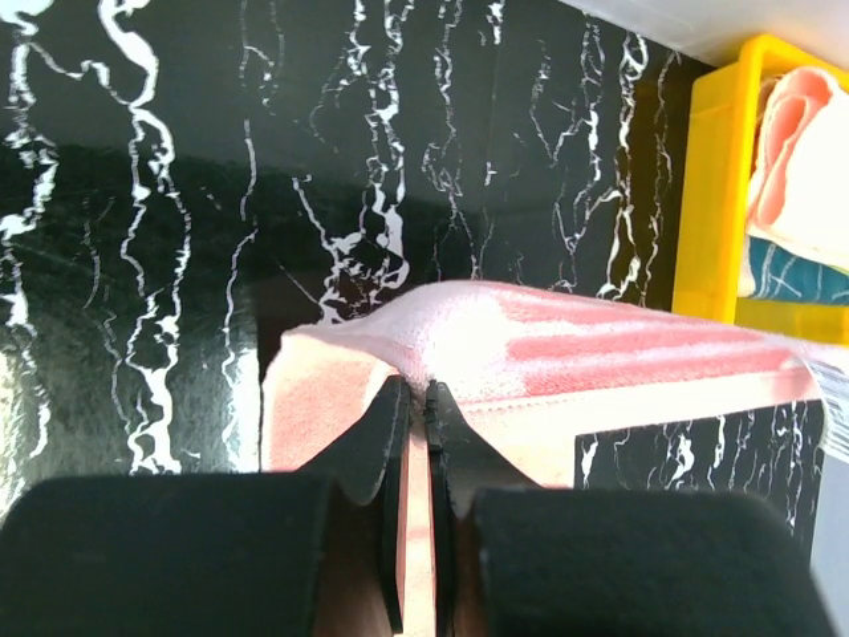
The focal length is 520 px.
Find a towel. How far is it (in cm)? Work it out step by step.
Pixel: (797, 199)
Opposite edges: (797, 69), (797, 255)
Size in the image = 255 - 69 = 186 px
Real size: about 15.3 cm
Depth = focal length * real size / size in the image = 520 * 15.3 / 186 = 42.8 cm
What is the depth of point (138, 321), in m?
0.268
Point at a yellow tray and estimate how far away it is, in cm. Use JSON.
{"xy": [723, 112], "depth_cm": 40.3}
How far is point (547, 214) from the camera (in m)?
0.383
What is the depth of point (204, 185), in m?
0.276
